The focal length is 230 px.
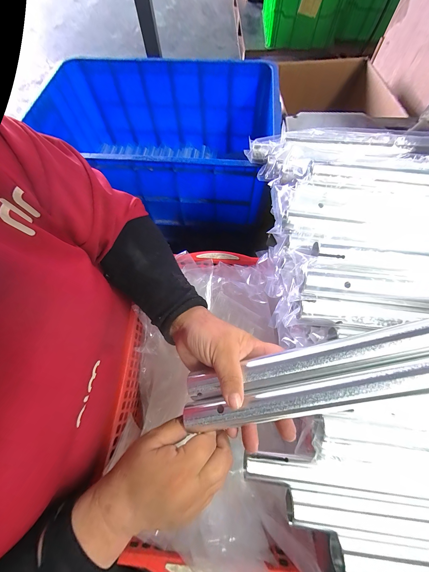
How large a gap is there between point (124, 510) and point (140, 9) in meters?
1.86

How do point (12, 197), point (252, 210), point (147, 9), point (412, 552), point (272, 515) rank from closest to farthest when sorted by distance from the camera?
1. point (12, 197)
2. point (412, 552)
3. point (272, 515)
4. point (252, 210)
5. point (147, 9)

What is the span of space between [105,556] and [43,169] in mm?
342

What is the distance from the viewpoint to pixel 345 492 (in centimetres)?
22.0

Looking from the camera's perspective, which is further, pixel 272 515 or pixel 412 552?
pixel 272 515

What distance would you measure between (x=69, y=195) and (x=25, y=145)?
0.05m

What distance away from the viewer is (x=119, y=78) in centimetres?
67.6

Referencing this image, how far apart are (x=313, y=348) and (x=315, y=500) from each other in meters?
0.15

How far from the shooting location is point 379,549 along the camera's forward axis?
20.6 centimetres

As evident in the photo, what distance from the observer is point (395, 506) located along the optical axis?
215mm

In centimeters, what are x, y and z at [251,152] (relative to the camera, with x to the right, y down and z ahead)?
(7.2, -25.7, 44.1)

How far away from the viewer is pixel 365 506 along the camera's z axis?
216 mm

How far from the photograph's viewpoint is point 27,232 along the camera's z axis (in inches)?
7.38

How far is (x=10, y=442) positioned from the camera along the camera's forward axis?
162 millimetres

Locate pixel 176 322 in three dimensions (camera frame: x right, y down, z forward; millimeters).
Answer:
(-44, 42, 266)

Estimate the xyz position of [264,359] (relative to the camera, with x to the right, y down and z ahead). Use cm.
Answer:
(5.1, 7.4, 23.0)

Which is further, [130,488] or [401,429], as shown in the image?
[401,429]

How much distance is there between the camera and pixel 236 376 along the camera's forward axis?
213 millimetres

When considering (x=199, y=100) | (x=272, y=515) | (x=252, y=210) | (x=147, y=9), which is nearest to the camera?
(x=272, y=515)

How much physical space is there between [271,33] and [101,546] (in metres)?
2.18

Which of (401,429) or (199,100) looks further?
(199,100)

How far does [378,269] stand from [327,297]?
6.0 centimetres

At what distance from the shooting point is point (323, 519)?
21.4 centimetres
